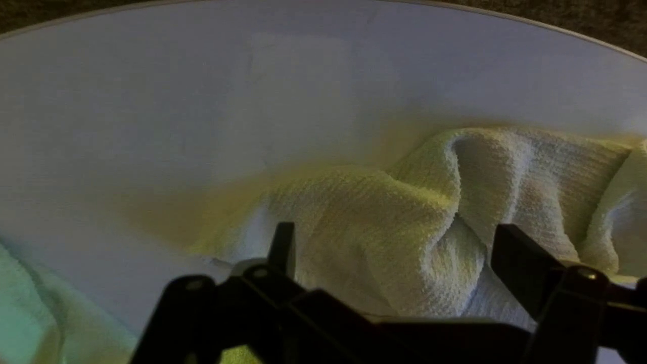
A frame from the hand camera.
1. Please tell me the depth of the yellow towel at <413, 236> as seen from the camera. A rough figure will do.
9 in
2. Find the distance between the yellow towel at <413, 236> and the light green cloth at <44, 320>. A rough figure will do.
11 in
